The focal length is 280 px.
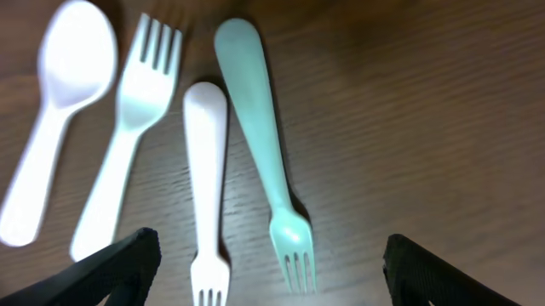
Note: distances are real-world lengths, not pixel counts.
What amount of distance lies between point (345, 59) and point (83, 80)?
0.14m

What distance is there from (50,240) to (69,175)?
0.05m

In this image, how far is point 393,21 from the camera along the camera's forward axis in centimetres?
13.3

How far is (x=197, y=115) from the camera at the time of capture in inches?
5.82

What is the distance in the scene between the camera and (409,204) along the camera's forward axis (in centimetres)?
16.8

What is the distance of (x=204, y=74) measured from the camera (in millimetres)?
143

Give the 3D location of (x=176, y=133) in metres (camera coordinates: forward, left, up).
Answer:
(0.154, 0.052, 0.011)

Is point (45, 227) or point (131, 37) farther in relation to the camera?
point (45, 227)

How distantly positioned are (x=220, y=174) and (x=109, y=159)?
65 mm

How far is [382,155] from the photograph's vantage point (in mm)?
157

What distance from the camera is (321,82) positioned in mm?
144

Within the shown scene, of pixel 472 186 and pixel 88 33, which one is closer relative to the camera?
pixel 88 33

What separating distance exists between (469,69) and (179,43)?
14.8cm

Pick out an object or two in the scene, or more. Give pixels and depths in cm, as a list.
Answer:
- pale green fork (263, 144): 14.9 cm

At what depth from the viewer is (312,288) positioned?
192mm

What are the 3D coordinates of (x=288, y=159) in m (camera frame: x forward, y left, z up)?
(0.158, -0.010, -0.004)

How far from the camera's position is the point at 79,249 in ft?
0.59

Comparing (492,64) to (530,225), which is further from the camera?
(530,225)
